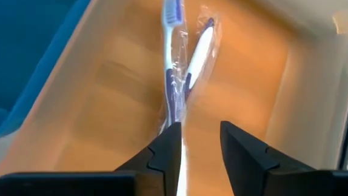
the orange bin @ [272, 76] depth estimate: 20.4 cm.
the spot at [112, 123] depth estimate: 15.6 cm.
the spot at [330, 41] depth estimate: 17.1 cm.
